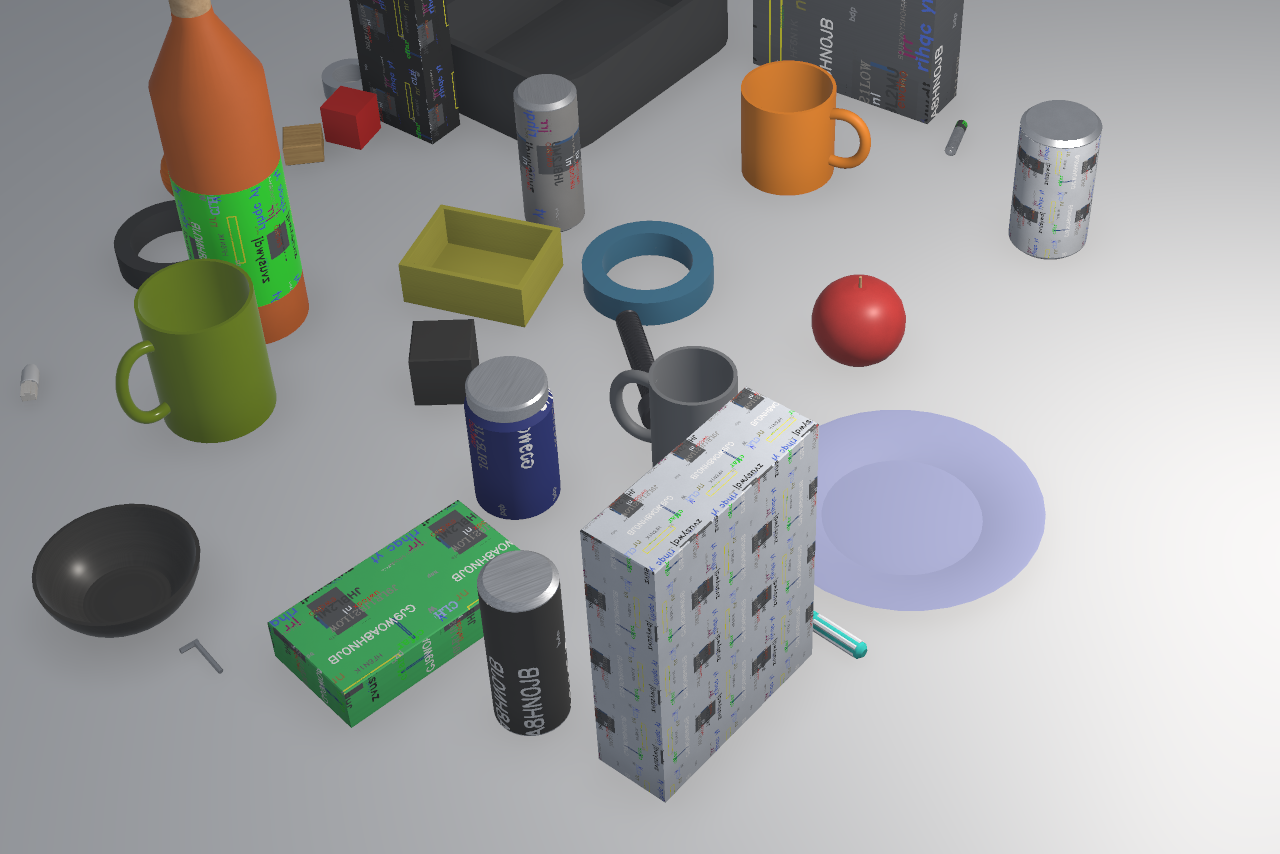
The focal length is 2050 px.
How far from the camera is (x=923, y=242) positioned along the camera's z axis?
5.771 feet

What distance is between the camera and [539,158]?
173.0 centimetres

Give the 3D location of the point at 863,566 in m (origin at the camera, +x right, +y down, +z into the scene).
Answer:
(0.161, 0.101, 1.482)

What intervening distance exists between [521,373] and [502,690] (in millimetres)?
247

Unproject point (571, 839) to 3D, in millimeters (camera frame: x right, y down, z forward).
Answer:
(-44, 266, 1324)

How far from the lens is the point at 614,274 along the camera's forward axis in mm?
1743

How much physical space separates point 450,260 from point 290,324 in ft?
0.502

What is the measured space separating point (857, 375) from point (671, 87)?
1.442ft

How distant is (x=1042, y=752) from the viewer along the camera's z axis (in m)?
1.360

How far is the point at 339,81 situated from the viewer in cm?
196.6

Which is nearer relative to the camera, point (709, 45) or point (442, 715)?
point (442, 715)

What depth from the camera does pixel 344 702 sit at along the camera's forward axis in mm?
1379

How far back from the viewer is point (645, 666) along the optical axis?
1258mm

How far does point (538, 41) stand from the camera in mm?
2006

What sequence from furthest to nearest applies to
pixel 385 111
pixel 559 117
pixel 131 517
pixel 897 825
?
pixel 385 111 > pixel 559 117 > pixel 131 517 > pixel 897 825

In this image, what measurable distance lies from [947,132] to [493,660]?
77.8cm

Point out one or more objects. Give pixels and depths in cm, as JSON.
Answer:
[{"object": "bottle", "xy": [227, 160], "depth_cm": 156.7}]

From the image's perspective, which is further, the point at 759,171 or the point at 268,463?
the point at 759,171
